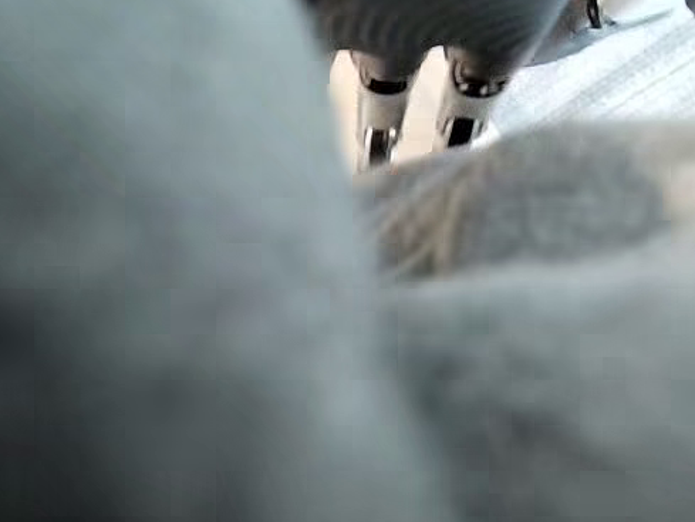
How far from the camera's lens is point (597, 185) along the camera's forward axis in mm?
79

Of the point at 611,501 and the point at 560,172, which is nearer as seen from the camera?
the point at 611,501

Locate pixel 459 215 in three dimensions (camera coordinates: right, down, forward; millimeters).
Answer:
(17, -7, 74)

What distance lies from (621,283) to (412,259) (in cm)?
2.6

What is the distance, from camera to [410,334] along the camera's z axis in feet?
0.181

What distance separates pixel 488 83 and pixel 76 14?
0.292 feet

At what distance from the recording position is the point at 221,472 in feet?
0.140

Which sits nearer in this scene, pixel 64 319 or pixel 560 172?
pixel 64 319

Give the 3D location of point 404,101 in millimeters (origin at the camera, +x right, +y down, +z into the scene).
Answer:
(14, -40, 118)

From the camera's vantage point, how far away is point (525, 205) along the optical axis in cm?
7.4

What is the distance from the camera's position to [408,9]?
61 millimetres

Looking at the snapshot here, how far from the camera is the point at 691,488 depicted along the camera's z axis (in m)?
0.041

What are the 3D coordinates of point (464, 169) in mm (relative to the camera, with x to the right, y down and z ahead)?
(19, -15, 78)

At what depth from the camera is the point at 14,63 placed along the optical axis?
0.043m

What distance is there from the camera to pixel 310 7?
5.3 centimetres

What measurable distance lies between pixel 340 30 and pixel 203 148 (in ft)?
0.103

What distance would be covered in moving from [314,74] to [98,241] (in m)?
0.032

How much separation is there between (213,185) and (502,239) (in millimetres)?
47

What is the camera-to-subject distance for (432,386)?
52 mm

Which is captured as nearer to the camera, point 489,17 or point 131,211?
point 131,211

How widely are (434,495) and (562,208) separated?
49mm
